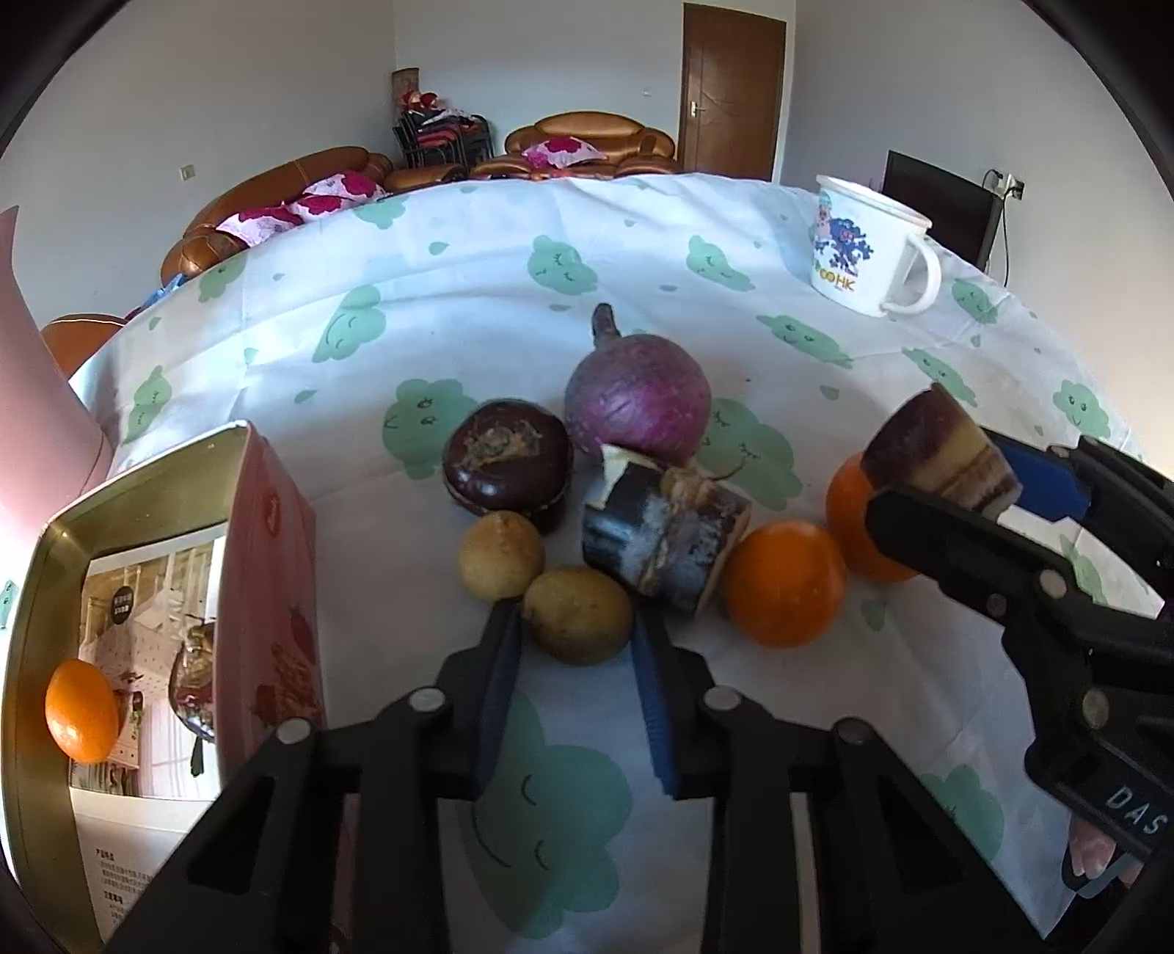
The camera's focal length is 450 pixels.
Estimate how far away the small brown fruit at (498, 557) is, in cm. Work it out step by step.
True span: about 2.6 cm
Endpoints: (470, 591), (529, 522)
Apparent span = sqrt((529 - 470)^2 + (591 - 522)^2) = 91 px
Depth = focal length * true span / apparent span = 450 * 2.6 / 91 = 12.9 cm
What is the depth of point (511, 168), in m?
2.50
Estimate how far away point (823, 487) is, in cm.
15.9
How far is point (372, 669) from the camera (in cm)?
11.7
